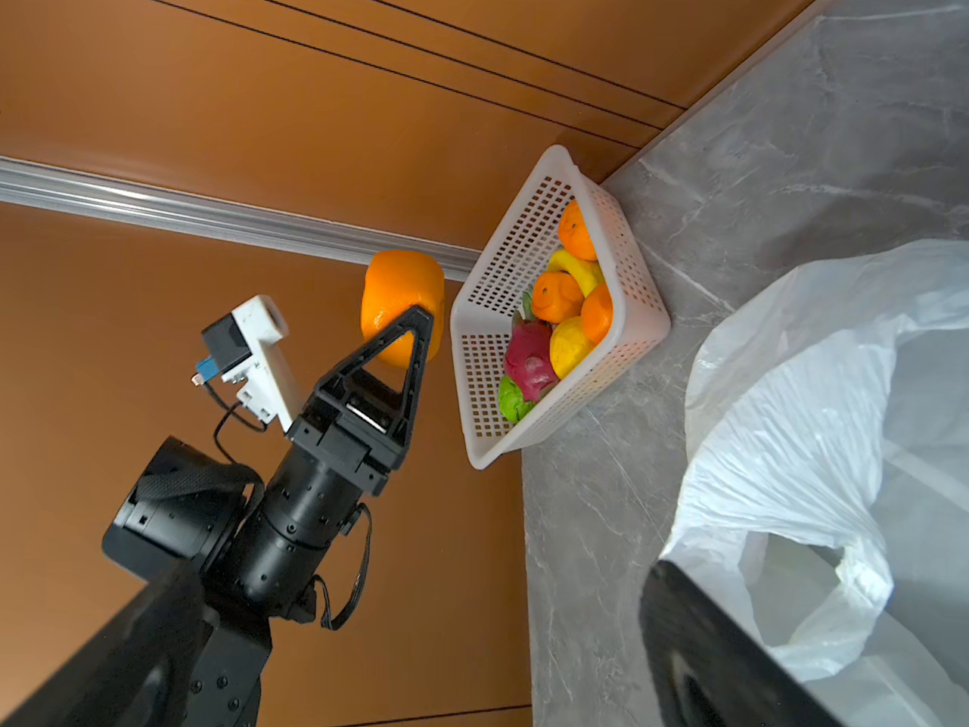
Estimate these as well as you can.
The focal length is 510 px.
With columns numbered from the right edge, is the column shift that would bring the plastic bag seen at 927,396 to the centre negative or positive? Positive.
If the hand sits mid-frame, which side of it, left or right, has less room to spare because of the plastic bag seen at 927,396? Right.
